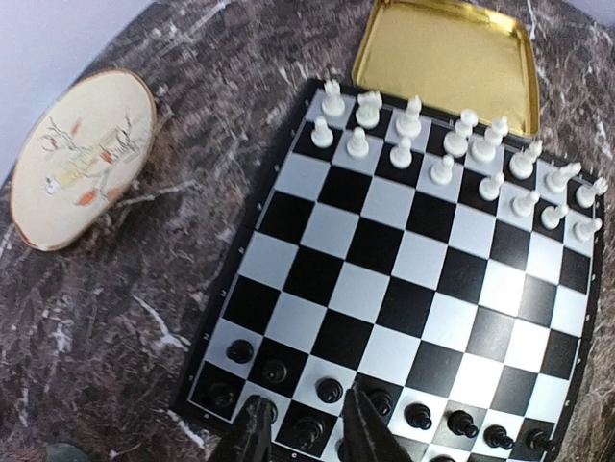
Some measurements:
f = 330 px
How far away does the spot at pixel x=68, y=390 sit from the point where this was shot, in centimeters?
22.1 cm

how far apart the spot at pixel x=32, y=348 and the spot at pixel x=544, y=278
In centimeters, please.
44.7 cm

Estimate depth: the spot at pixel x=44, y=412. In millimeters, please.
216 mm

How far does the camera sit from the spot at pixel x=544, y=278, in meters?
0.188 m

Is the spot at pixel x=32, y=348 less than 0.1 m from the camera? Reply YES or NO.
NO

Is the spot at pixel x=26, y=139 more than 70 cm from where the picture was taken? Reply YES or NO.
NO

